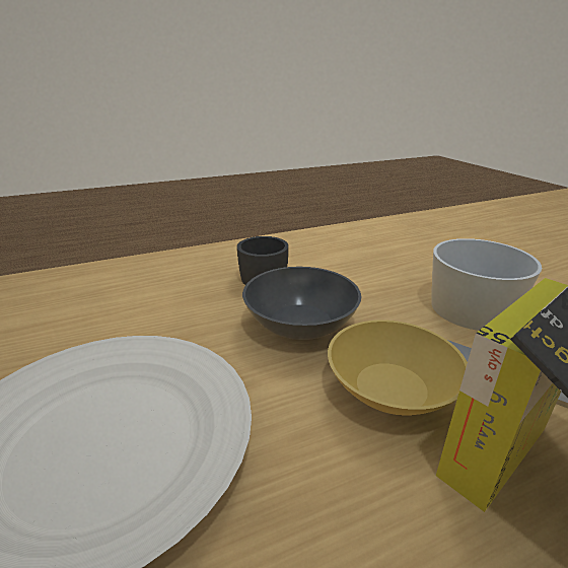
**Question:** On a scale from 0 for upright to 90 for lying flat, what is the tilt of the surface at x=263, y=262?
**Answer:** 1 degree

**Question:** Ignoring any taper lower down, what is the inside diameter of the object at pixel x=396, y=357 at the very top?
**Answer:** 0.10 m

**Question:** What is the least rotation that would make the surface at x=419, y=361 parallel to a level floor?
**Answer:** 46 degrees

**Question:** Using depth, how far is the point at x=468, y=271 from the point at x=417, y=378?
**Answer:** 0.19 m

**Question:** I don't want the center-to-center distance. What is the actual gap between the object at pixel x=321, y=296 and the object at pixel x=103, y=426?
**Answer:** 0.05 m

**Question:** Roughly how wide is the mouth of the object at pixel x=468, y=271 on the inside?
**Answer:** 0.10 m

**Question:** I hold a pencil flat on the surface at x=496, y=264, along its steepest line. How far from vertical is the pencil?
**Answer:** 8 degrees

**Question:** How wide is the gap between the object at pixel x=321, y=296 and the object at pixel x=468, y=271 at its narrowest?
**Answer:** 0.09 m

